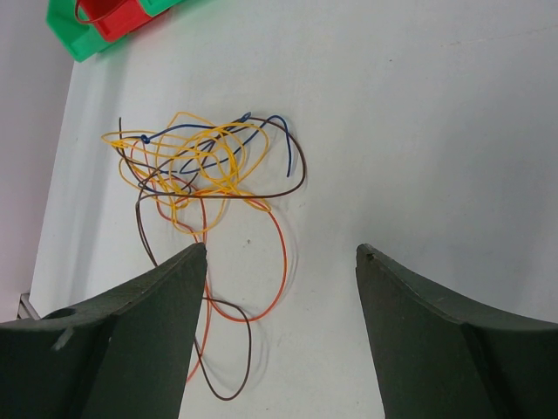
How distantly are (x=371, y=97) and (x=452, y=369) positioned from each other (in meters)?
0.192

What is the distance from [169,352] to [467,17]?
223mm

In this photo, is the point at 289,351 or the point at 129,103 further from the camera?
the point at 129,103

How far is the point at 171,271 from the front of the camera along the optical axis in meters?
0.108

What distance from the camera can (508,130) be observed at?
0.169 metres

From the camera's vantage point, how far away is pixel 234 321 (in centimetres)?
28.0

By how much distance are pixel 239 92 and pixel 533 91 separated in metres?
0.225

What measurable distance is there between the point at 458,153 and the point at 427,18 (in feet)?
0.290

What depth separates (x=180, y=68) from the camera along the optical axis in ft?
1.271

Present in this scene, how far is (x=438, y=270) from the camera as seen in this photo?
183mm

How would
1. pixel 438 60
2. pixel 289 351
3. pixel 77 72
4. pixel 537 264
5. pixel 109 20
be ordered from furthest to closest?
pixel 77 72 > pixel 109 20 > pixel 289 351 > pixel 438 60 > pixel 537 264

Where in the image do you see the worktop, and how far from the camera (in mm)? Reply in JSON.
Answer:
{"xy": [419, 131], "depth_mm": 199}

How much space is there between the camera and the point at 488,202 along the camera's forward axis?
171 millimetres

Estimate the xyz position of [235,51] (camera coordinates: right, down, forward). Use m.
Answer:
(-0.045, -0.153, 0.325)

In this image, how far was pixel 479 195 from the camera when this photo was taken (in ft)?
0.572

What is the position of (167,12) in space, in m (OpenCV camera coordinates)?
(-0.145, -0.251, 0.425)

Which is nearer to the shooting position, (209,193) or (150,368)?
(150,368)

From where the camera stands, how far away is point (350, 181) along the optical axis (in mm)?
226
